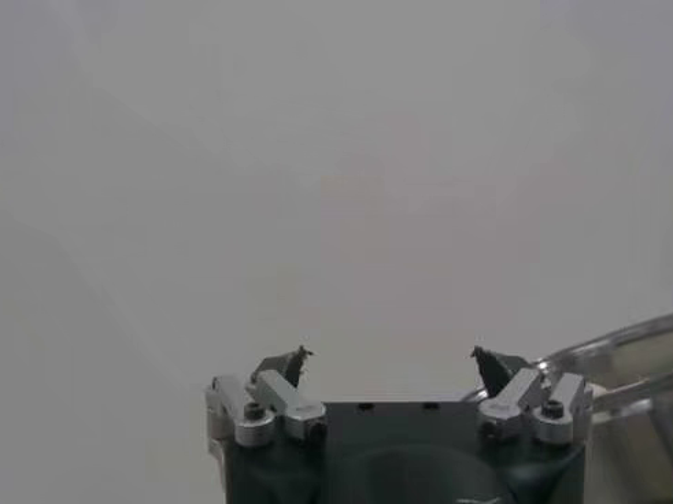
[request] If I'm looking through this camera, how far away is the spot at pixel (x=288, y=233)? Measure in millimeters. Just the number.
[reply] 739
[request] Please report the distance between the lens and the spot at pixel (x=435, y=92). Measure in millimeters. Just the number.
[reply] 825
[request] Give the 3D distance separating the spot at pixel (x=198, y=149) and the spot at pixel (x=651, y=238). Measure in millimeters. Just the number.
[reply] 849
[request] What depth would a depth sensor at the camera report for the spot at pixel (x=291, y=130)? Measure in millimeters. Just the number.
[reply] 776
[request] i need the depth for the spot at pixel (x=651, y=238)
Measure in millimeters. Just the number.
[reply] 827
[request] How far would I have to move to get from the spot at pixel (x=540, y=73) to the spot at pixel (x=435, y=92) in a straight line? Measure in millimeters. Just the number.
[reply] 235
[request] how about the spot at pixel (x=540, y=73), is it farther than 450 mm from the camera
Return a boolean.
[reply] true
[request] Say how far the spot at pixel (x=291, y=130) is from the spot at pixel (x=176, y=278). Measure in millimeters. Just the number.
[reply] 307
